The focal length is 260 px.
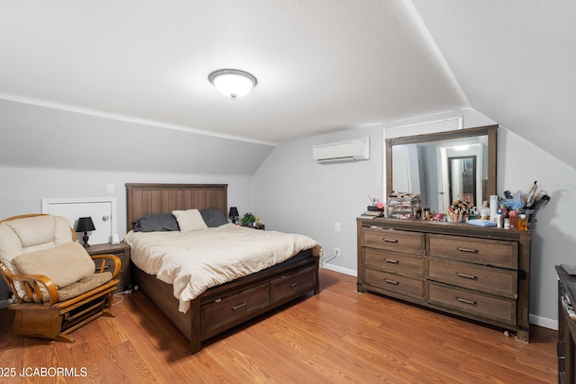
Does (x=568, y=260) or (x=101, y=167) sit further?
(x=101, y=167)

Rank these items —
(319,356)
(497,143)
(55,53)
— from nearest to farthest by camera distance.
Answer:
1. (55,53)
2. (319,356)
3. (497,143)

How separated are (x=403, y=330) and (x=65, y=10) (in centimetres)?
324

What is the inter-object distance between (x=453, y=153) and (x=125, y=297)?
419 centimetres

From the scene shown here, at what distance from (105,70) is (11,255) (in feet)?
6.24

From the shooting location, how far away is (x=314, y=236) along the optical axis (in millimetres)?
4272

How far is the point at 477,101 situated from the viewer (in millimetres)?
2327

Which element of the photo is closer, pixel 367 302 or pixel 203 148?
pixel 367 302

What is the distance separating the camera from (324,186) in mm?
4109

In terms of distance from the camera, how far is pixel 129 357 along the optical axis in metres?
1.99

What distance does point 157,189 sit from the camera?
13.1 ft

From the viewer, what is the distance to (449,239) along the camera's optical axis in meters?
2.57

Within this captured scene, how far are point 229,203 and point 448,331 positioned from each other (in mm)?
3826

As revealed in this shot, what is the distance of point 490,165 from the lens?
2682 mm

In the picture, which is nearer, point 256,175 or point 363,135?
point 363,135

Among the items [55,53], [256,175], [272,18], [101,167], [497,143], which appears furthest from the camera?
[256,175]

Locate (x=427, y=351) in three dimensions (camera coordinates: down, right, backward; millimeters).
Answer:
(1277, 1113, -2101)

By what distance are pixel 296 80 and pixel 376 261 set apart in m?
2.22

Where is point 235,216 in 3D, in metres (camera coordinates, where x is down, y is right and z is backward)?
(0.46, -0.99, -4.82)

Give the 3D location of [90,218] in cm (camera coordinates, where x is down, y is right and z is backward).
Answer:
(33, -250, -321)

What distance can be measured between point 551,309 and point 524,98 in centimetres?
213

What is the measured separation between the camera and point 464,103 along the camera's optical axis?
2.63 meters

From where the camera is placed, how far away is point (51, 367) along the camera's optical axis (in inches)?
73.3
